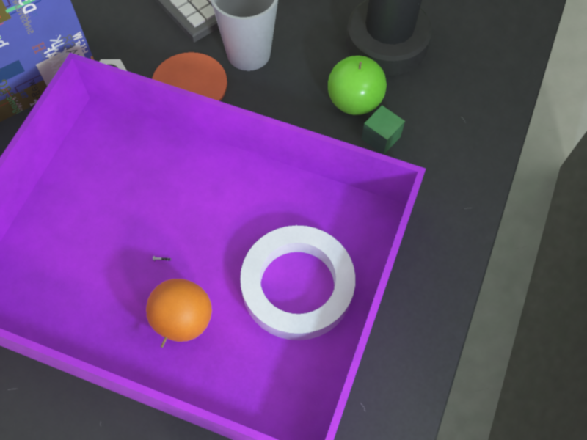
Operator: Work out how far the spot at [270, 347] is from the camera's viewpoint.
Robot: 26.1 inches
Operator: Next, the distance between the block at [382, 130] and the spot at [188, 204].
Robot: 9.0 inches
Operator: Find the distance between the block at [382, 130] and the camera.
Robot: 29.2 inches
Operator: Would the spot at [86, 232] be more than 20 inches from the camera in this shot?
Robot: yes
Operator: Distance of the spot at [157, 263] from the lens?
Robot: 27.6 inches
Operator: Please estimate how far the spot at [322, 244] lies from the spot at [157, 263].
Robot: 6.8 inches
